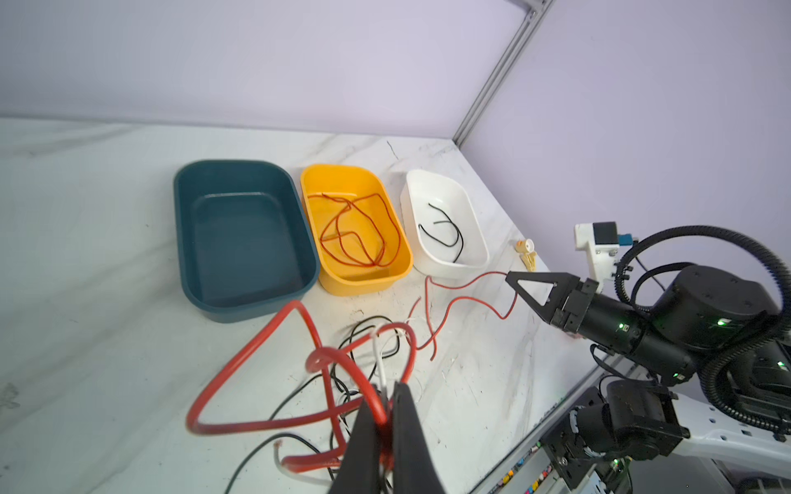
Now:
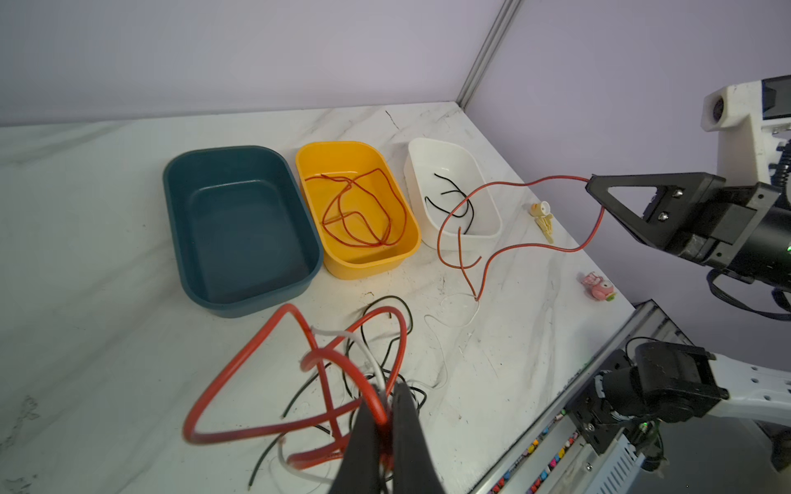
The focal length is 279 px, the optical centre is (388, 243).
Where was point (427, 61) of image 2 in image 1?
[429, 101]
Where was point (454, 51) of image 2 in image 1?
[453, 95]
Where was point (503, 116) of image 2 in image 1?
[495, 157]
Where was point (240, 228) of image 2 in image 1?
[241, 237]
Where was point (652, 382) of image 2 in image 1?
[621, 419]
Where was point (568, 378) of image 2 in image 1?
[544, 411]
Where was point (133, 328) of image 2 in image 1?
[125, 325]
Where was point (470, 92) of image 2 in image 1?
[467, 131]
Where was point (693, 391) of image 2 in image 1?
[658, 429]
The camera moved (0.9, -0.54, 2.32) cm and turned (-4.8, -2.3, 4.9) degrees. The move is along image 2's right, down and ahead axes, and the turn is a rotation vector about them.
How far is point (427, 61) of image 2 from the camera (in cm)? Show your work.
In image 1: (429, 101)
Lens distortion: small, but non-square pixels can throw off triangulation
Estimated depth: about 74.4 cm
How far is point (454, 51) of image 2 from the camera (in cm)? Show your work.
In image 1: (453, 95)
Lens distortion: small, but non-square pixels can throw off triangulation
Estimated depth: about 76.2 cm
